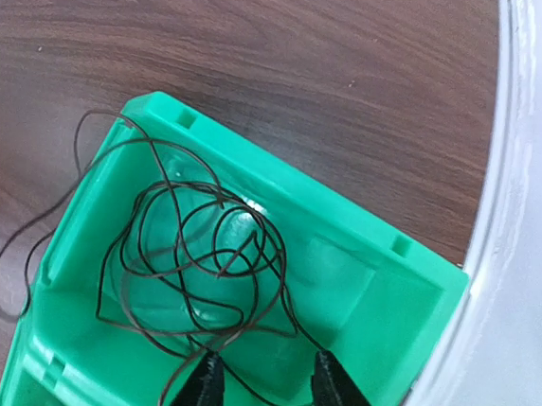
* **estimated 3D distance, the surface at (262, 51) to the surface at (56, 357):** 8.0 inches
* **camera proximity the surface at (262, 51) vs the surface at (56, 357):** The surface at (56, 357)
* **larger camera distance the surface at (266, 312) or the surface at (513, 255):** The surface at (513, 255)
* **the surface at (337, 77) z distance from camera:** 7.6 inches
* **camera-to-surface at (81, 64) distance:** 7.5 inches
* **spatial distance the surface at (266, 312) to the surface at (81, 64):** 8.4 inches
